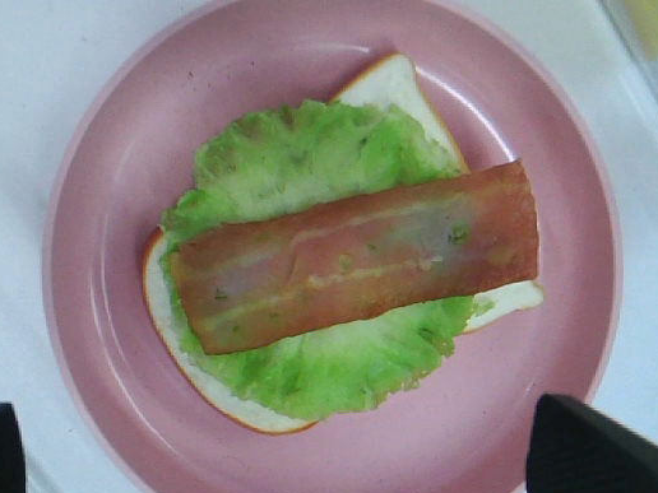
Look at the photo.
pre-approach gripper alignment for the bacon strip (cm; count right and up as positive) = [+2.7, +0.1]
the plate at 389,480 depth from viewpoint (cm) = 25.7
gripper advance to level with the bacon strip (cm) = 10.4
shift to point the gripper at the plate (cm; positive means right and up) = [+4.8, -9.6]
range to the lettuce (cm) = 22.1
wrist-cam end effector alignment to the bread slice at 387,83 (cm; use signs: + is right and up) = [+4.2, +5.7]
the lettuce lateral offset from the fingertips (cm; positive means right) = +0.5
